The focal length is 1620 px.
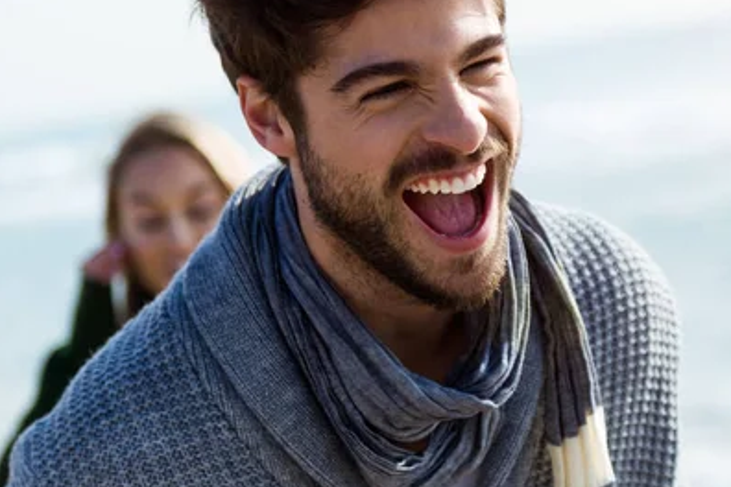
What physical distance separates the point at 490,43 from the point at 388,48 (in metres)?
0.16

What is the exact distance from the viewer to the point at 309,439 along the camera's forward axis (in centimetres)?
253

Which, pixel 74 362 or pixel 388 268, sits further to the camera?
pixel 74 362

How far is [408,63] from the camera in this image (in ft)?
7.95

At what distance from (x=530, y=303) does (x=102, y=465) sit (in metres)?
0.78

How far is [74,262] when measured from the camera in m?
16.7

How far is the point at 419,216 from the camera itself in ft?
8.24

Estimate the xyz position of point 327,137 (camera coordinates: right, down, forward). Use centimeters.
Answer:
(-6, -17, 255)

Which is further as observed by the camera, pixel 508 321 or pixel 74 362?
pixel 74 362

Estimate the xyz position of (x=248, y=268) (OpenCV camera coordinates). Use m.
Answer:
(-0.19, 0.04, 2.65)

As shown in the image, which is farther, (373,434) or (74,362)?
(74,362)

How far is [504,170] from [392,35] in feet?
0.89

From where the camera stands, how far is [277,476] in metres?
2.54

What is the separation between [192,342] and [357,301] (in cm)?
28

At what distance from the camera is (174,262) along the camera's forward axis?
4429 mm

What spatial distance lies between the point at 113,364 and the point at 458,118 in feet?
2.28

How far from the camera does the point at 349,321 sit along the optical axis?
257cm

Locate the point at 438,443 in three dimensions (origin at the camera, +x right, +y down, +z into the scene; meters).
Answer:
(0.12, 0.32, 2.58)

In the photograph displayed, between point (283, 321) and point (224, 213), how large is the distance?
0.29 meters

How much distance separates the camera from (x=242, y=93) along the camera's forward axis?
2.80 meters

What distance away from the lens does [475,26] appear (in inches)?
97.6
